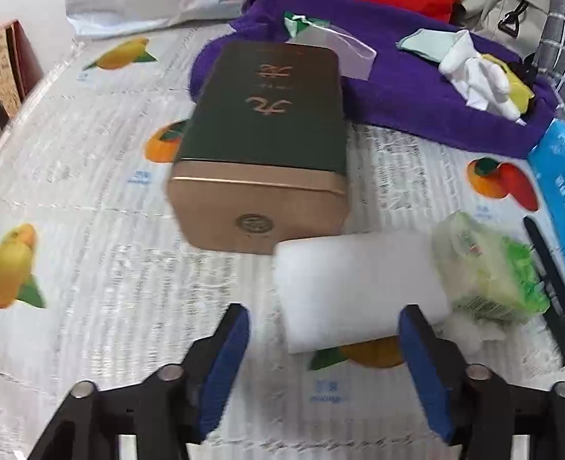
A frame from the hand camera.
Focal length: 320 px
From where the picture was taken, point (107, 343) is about 14.3 cm away.
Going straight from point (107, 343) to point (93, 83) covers 24.7 cm.
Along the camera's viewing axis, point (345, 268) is 13.5 cm out.
